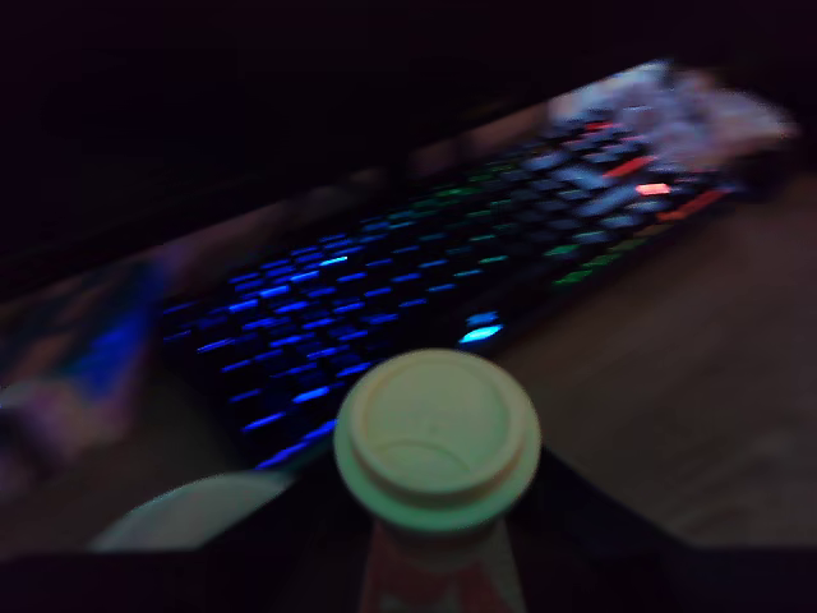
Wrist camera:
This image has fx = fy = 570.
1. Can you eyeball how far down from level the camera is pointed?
Around 40°.
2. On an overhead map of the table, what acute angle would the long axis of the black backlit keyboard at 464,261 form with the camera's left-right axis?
Around 36°.
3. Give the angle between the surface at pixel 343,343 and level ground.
Around 6°.
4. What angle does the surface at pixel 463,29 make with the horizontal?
Around 88°.
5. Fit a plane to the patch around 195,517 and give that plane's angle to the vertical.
Around 13°.
